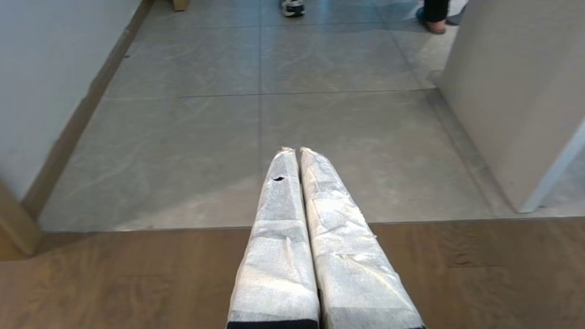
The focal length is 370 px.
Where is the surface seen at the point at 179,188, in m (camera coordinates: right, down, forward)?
(-0.320, 0.068, 1.031)

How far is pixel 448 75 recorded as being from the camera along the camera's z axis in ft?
4.471

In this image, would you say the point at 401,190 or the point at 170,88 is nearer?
the point at 401,190

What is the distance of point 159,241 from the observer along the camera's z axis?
89.3cm

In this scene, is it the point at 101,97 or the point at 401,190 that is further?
the point at 101,97

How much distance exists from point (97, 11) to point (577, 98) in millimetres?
1502

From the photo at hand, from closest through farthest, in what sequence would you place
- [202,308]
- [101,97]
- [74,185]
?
[202,308], [74,185], [101,97]

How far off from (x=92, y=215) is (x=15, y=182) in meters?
0.195

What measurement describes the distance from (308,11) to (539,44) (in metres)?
1.299

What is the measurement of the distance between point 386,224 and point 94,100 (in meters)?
1.075

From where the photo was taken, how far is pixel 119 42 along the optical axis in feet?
5.127

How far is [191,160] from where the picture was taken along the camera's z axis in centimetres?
111.9

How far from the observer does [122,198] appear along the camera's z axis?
0.989 meters

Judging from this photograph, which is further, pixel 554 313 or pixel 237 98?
pixel 237 98

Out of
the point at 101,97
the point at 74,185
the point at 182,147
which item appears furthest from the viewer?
the point at 101,97

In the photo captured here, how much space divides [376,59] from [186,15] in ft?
3.370

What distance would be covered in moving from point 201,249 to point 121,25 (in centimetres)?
121.6

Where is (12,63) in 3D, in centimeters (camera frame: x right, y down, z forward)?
(-68.9, -25.0, 87.3)

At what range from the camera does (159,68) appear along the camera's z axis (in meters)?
1.526

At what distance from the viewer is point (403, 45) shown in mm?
1714

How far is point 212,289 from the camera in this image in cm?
80.8

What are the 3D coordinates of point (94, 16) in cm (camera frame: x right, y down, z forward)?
(-73.4, -54.8, 134.8)

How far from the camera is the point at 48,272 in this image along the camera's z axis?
817 millimetres
